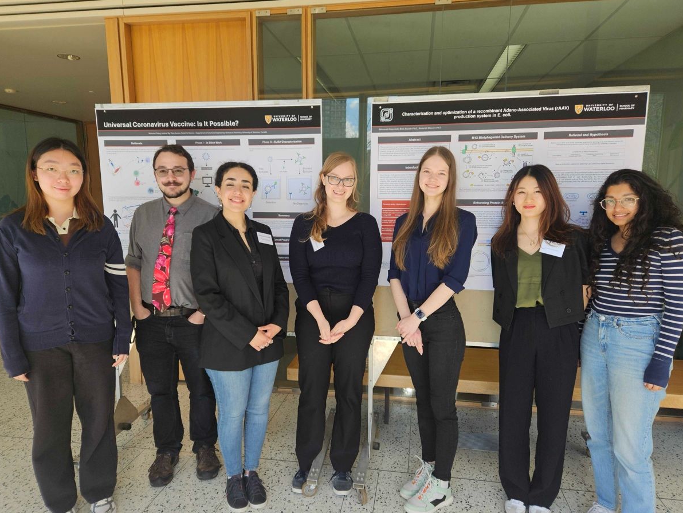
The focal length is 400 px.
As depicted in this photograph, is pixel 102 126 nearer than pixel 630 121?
No

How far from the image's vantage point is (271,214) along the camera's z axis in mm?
2846

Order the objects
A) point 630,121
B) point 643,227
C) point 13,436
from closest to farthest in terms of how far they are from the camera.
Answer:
point 643,227
point 630,121
point 13,436

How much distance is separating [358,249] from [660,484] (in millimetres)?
2353

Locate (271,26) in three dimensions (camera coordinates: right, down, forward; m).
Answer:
(-0.56, -1.86, 3.22)

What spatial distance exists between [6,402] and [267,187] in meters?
2.94

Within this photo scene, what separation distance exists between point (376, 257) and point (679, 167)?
8.29 feet

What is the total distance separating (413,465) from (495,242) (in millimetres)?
1546

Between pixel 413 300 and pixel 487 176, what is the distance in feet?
3.24

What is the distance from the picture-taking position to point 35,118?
25.9 feet

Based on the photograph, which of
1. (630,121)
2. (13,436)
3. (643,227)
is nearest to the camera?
(643,227)

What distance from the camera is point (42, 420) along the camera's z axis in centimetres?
194

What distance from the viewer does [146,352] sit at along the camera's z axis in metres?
2.38

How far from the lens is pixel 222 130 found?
2.81m

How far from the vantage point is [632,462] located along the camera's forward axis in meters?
1.86

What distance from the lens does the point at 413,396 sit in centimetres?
352

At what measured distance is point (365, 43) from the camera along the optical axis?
3.32 meters

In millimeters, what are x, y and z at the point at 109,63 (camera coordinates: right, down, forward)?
(-1951, -1622, 3363)

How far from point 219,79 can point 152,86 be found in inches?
23.9

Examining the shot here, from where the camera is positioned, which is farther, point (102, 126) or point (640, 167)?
point (102, 126)

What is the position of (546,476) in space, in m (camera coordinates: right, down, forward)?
(1.08, 1.15, 2.08)

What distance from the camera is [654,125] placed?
2907 mm
